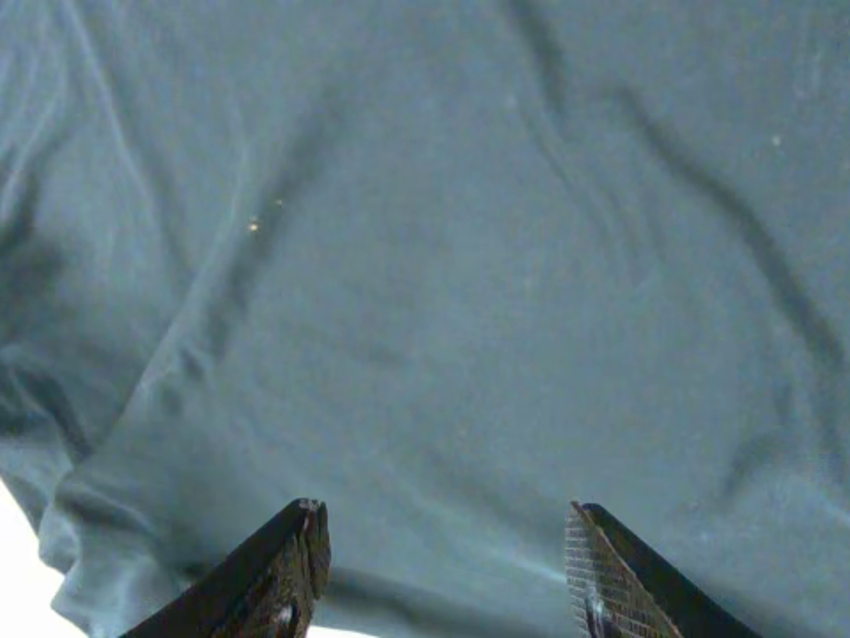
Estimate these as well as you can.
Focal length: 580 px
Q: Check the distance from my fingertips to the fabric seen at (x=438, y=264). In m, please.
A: 0.164
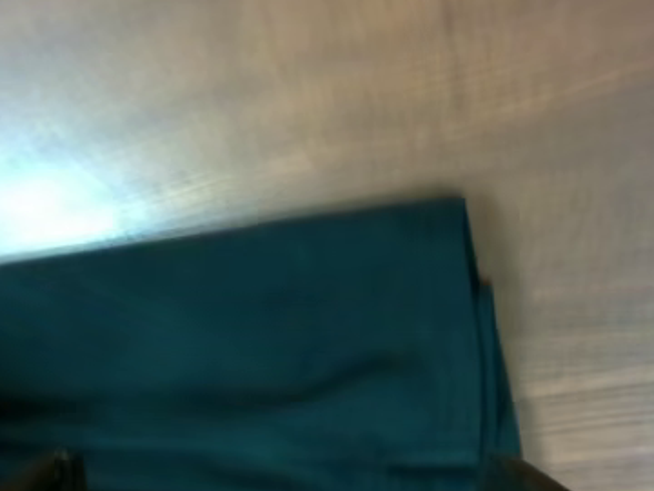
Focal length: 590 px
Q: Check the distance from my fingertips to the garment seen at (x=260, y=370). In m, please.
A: 0.207
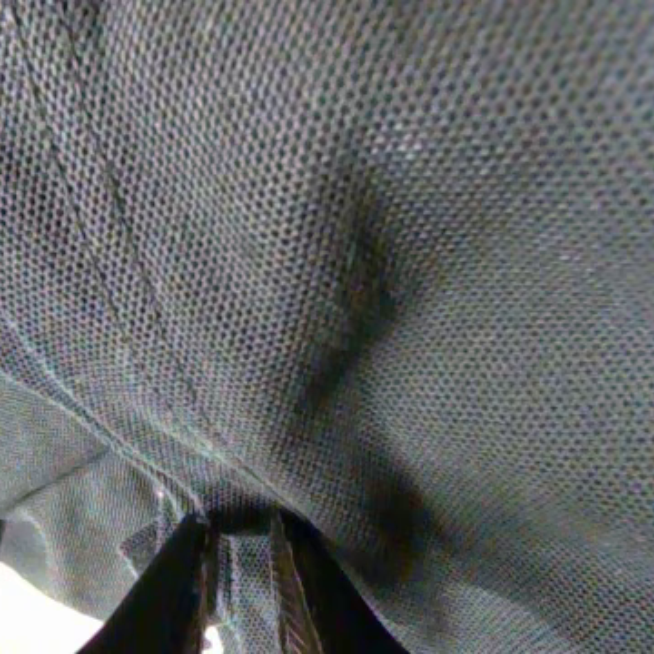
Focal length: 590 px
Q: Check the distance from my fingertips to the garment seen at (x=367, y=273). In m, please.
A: 0.050
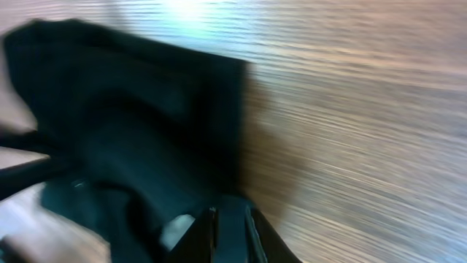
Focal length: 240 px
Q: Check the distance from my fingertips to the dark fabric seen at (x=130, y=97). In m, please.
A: 0.121
